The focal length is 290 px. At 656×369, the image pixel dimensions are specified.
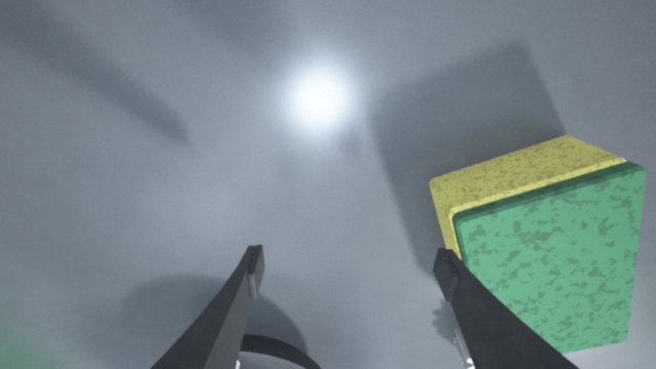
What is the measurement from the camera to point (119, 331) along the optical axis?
0.180 m

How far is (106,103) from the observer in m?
0.114

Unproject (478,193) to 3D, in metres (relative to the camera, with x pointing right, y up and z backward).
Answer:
(0.055, -0.003, -0.104)

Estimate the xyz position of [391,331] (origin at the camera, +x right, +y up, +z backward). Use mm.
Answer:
(38, -90, -174)

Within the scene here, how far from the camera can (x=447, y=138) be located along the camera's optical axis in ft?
0.387

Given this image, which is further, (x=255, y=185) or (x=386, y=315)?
(x=386, y=315)

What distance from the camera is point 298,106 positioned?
113 millimetres

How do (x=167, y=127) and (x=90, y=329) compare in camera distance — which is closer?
(x=167, y=127)

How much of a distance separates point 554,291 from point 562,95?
75 mm

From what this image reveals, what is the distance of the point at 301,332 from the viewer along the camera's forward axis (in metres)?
0.176

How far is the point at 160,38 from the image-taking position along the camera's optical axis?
0.338 feet

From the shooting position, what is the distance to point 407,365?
0.622 ft

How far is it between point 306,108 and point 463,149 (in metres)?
0.067

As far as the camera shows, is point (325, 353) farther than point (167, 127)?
Yes

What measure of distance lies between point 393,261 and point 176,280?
0.390 feet

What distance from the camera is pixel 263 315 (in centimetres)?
17.0

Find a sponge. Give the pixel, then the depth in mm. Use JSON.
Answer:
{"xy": [550, 237], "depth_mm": 98}

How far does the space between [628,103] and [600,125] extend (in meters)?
0.011
